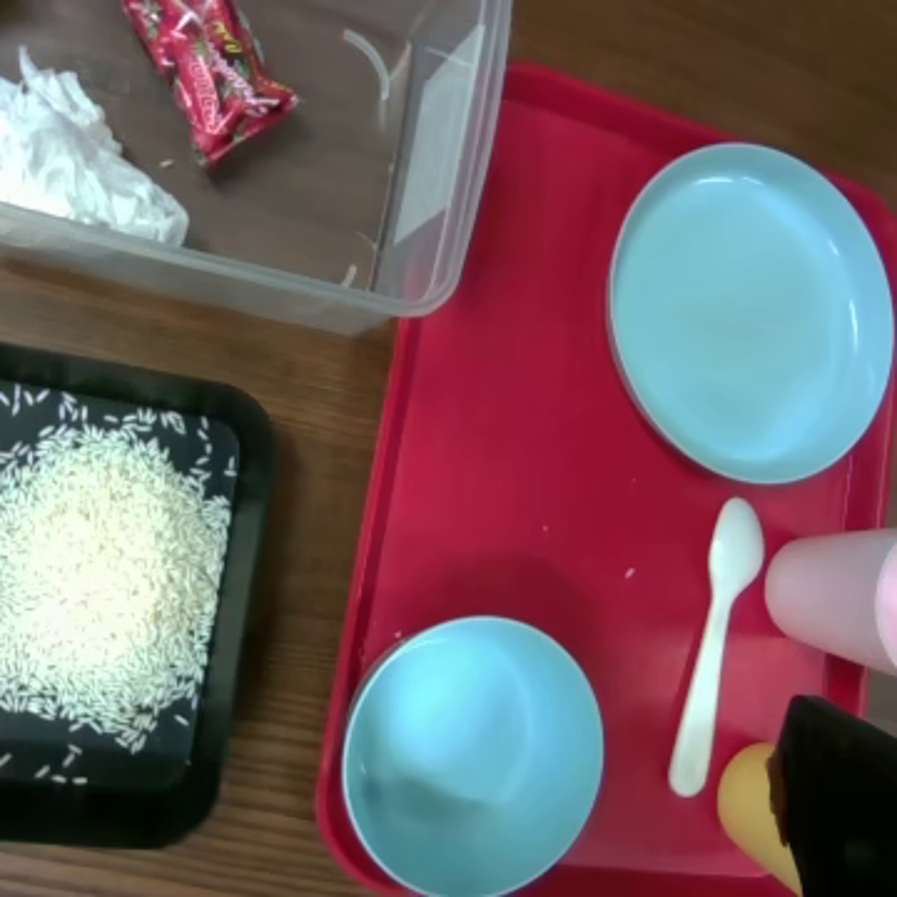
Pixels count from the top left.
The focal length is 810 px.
Q: Once the photo is flipped left to right, which side of the frame holds the red wrapper, left or right?
A: right
Q: Gust hitting the red wrapper on its outward-facing side: would it move left or right in the photo?
A: right
